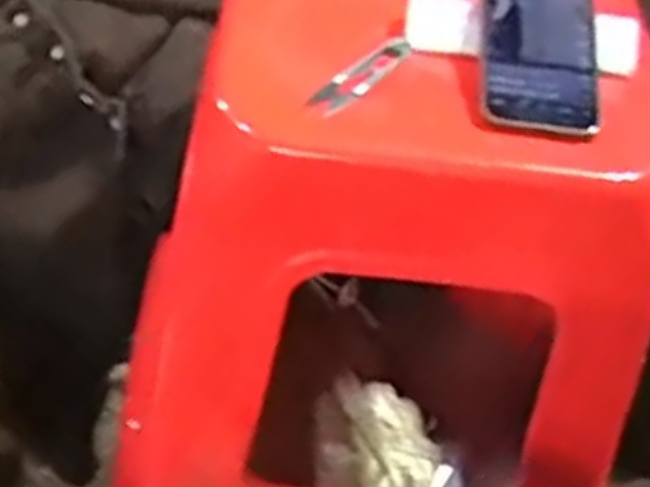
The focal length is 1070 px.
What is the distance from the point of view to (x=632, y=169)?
0.66m

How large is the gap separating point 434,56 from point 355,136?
0.10m

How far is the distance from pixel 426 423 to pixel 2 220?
468 millimetres

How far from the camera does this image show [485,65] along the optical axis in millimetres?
690

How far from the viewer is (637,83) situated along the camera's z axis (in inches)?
28.40

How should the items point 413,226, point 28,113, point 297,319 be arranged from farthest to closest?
point 297,319 > point 28,113 > point 413,226

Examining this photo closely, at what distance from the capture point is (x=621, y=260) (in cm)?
66.6

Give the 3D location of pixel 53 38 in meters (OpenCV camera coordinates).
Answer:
(-0.253, -0.191, 0.985)

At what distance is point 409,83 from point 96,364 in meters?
0.52

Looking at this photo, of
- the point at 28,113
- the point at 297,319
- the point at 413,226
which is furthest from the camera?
the point at 297,319

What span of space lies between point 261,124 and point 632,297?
25.4 cm

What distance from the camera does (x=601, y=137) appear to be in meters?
0.67

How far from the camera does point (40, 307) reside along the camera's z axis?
1058 millimetres

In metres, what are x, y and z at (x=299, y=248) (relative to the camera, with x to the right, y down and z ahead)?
(-0.016, 0.003, 0.682)

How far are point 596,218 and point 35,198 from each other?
58.5cm

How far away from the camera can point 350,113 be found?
0.67m

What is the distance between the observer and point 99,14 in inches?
40.45

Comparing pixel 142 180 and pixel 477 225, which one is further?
pixel 142 180

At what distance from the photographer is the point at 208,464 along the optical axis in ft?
2.75

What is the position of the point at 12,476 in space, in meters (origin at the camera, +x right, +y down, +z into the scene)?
(-0.259, 0.193, 0.885)

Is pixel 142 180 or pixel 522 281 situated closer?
pixel 522 281

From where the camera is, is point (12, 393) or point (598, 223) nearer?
point (598, 223)

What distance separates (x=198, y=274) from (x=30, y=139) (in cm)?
34.8
